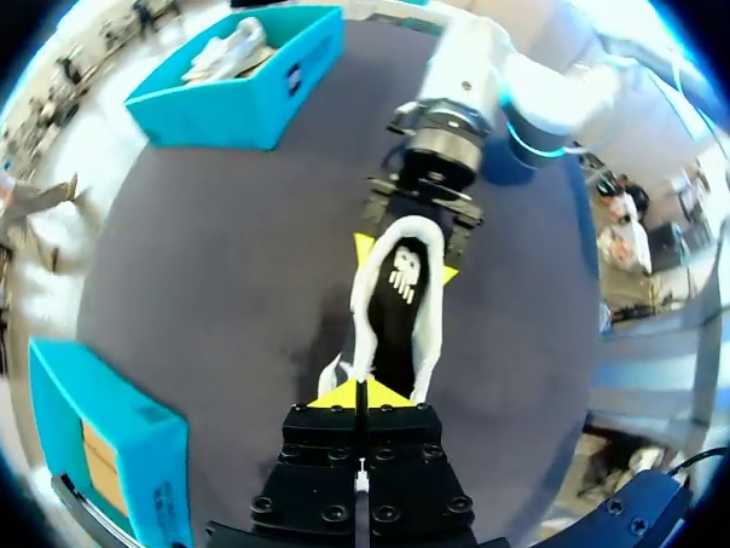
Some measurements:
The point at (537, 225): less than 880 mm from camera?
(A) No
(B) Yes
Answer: B
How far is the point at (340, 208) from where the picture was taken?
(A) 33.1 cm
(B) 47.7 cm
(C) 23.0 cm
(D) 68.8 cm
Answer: A
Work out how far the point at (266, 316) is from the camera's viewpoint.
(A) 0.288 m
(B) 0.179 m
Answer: A
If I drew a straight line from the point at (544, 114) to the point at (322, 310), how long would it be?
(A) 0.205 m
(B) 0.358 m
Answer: B
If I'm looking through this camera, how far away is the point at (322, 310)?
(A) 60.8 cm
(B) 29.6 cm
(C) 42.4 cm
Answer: B
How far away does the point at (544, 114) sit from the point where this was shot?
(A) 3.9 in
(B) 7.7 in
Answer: B
